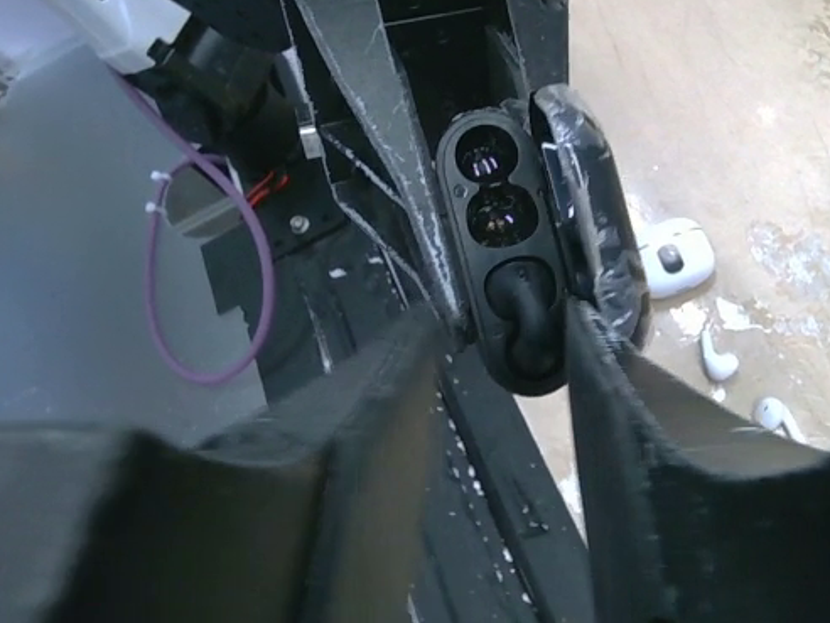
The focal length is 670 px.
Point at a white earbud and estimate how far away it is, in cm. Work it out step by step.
Position in the image: (719, 367)
Endpoints: (700, 345), (730, 375)
Size in pixels = √((730 − 700)² + (375 − 345)²) = 42 px
Real size ≈ 2.4 cm
Depth = focal length × real size / size in pixels = 670 × 2.4 / 42 = 38.3 cm
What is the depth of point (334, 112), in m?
0.186
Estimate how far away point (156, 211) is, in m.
0.536
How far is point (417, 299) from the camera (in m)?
0.454
